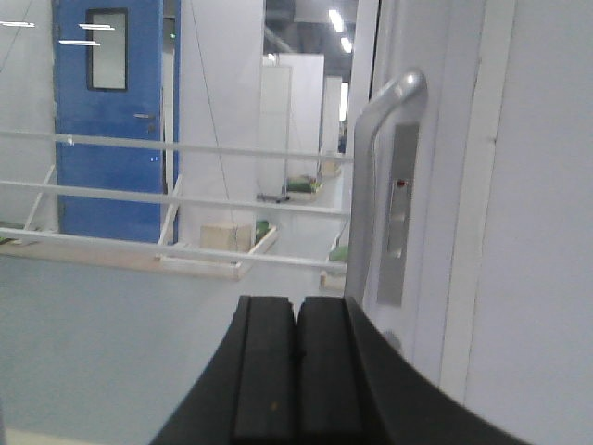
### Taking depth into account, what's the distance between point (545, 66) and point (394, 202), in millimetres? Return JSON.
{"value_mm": 198}

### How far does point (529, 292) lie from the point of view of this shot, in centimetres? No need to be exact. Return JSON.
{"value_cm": 50}

